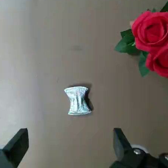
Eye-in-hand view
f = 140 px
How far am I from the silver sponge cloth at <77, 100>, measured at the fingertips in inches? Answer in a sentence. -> The Euclidean distance from the gripper fingertips to the silver sponge cloth at <77, 100> is 16.6 in.
